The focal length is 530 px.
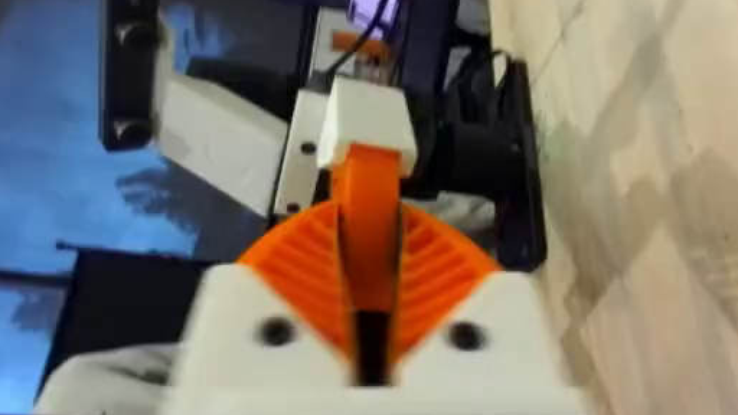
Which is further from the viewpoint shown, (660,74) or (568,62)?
(568,62)

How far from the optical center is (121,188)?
2062 millimetres

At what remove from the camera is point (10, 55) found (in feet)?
6.72

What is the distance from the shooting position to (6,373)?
1.89 m

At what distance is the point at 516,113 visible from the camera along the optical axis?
432 millimetres

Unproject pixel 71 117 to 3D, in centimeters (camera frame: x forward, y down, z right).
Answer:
(206.2, -35.8, -118.0)

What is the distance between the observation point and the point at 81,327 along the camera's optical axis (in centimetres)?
157.1

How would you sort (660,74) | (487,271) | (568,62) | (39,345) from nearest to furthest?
(487,271) → (660,74) → (568,62) → (39,345)

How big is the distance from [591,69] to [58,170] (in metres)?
2.15

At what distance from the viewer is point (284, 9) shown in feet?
7.42

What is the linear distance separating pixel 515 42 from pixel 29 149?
6.906 feet

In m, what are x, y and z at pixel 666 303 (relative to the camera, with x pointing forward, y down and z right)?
(0.257, 0.046, 0.143)

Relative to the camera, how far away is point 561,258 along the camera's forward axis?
0.36 m

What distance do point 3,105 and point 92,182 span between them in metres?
0.45

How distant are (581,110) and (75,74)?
223.2cm

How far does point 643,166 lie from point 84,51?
2326 millimetres

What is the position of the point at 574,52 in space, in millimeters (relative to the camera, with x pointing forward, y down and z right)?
(377, -112, 147)

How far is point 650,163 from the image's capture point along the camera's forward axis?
11.03 inches

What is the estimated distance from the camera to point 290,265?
0.538 feet

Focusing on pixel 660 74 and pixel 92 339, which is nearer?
pixel 660 74

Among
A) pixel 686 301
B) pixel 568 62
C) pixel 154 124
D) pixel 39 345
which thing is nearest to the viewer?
pixel 686 301

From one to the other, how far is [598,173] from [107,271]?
164.1 cm

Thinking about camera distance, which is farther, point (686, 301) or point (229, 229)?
point (229, 229)
